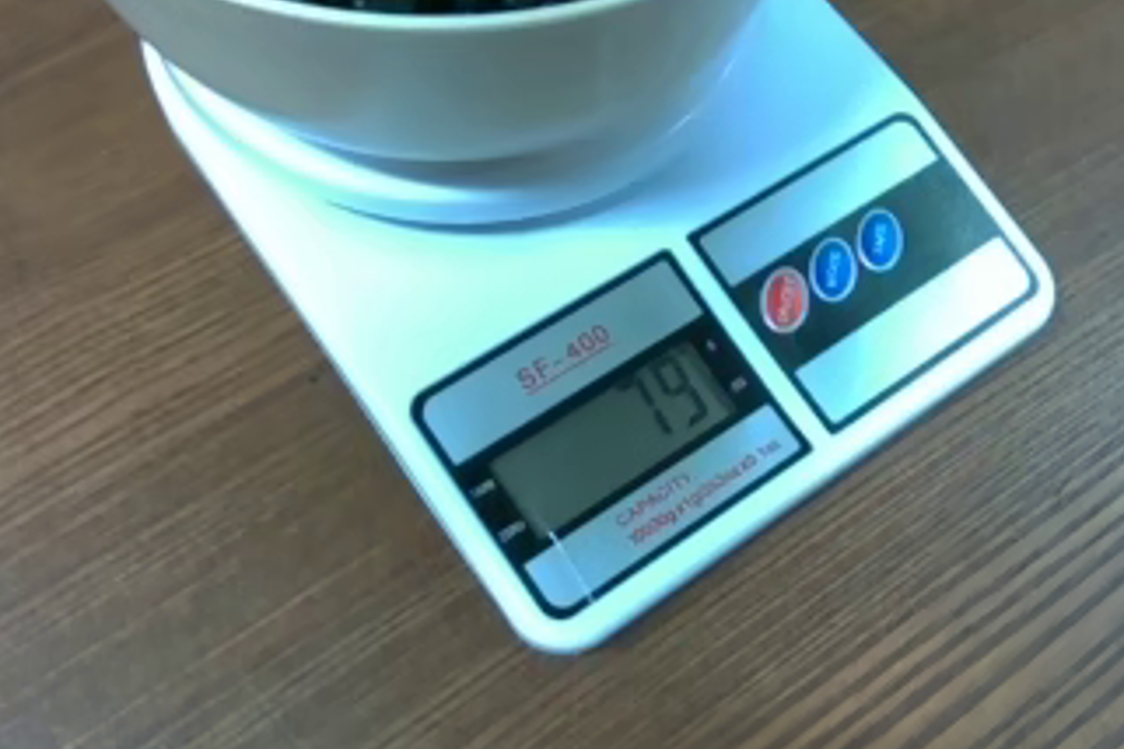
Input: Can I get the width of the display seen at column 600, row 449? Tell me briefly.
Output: About 2.2 cm across.
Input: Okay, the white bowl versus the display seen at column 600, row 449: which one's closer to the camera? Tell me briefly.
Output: That's the white bowl.
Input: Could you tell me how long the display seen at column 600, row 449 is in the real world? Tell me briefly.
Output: 5.0 cm or so.
